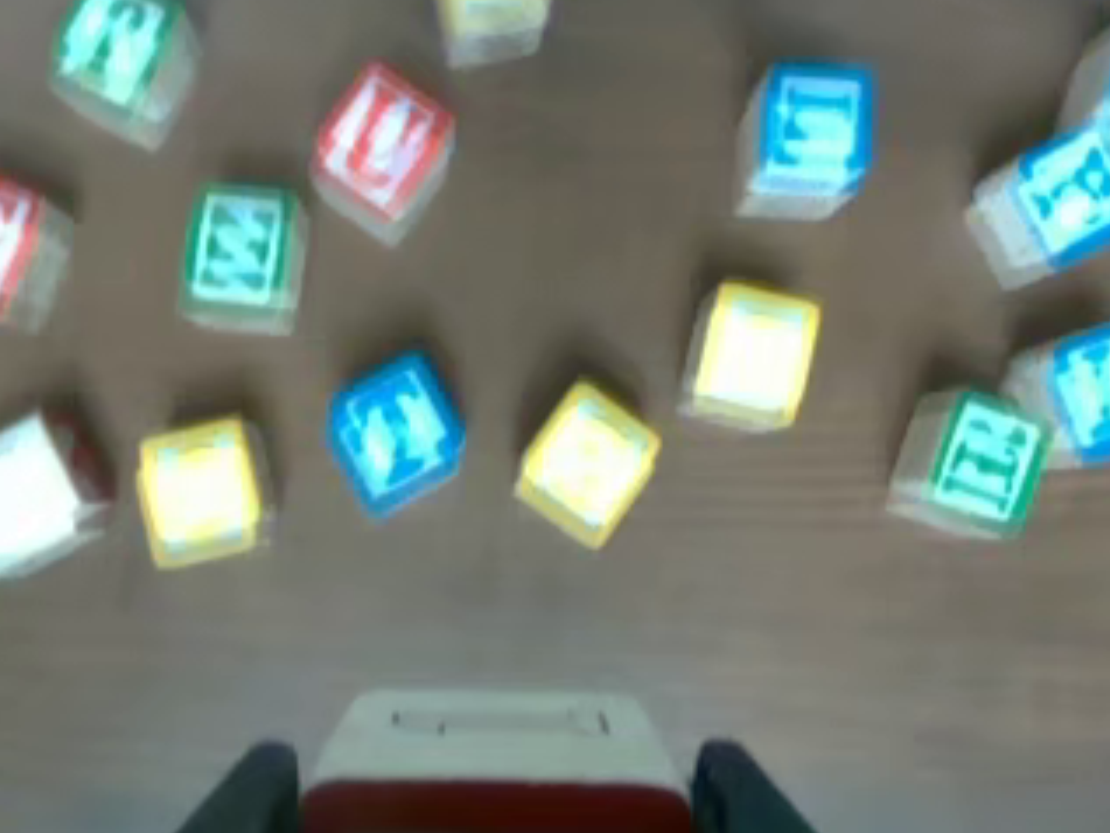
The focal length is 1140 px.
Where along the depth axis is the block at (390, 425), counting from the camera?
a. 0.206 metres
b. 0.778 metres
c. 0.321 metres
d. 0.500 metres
c
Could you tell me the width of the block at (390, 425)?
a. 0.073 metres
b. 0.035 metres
b
